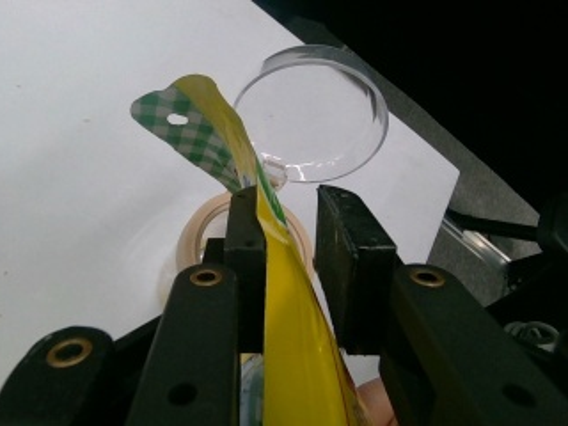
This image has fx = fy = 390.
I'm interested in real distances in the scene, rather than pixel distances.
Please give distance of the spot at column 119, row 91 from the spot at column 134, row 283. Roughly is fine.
I'd say 169 mm.
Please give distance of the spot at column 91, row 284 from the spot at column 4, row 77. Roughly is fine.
I'd say 181 mm.
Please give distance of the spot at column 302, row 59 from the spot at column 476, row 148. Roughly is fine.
I'd say 1315 mm.
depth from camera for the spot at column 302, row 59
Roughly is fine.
About 170 mm from the camera.
